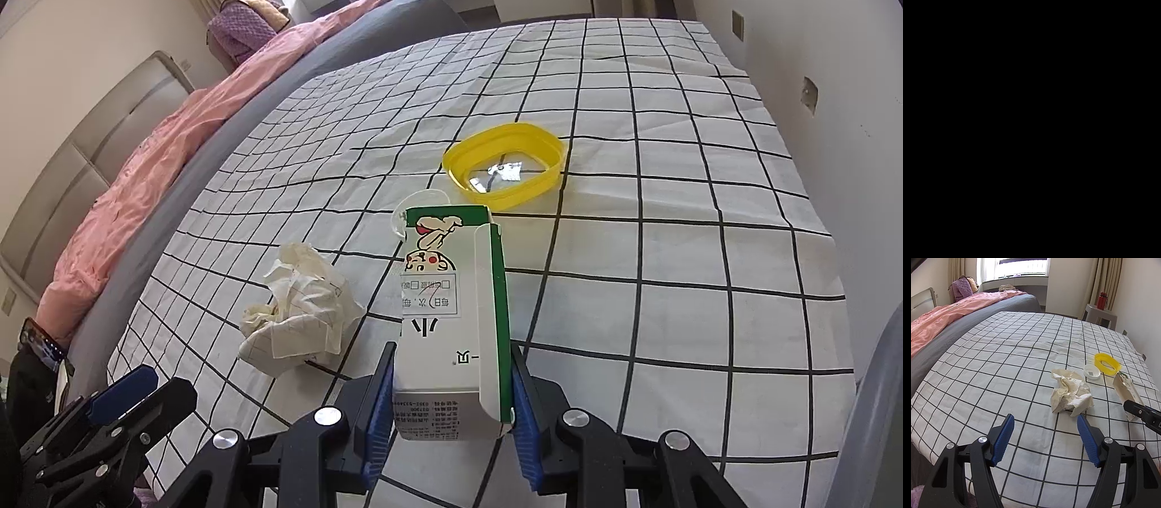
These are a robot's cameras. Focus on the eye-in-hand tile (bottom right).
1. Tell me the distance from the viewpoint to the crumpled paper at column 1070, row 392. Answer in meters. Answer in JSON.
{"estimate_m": 0.168}
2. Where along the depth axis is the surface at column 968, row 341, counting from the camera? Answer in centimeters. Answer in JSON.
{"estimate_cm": 32.8}
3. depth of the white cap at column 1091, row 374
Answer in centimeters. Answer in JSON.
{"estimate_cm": 24.5}
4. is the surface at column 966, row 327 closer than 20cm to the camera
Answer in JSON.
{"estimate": false}
